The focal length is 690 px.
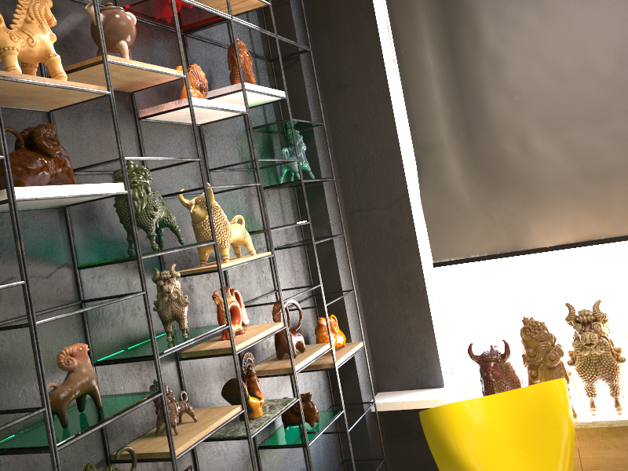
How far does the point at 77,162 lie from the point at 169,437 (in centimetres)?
101

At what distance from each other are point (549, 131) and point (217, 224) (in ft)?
6.96

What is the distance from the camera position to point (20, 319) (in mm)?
2158

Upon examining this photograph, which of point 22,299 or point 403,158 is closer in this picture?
point 22,299

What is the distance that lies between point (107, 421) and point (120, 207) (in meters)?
0.77

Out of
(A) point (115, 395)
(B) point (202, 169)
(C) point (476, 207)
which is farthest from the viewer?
(C) point (476, 207)

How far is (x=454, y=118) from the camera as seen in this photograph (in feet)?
13.7

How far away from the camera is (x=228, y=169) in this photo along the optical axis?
3.50m

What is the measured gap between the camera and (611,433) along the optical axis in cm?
344

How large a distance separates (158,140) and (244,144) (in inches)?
31.6

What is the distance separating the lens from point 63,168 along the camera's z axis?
7.02ft

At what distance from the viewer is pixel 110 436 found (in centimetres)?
247

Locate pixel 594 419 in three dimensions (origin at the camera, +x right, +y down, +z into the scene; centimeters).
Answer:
(137, 89, 345)

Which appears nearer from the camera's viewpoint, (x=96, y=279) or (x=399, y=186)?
(x=96, y=279)

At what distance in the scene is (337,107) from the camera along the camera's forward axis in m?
4.43

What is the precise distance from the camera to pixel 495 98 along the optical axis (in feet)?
13.3

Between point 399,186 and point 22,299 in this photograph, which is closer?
point 22,299

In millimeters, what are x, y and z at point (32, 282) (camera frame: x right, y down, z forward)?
(-897, 148, 2232)

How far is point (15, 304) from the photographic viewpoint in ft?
7.08

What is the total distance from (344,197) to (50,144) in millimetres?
2582

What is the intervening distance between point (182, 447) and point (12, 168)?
1.08 m

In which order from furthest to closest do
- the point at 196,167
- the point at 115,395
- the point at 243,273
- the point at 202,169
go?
the point at 243,273 > the point at 196,167 > the point at 202,169 > the point at 115,395

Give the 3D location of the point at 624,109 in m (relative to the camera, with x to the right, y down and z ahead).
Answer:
(1.73, -0.70, 3.82)
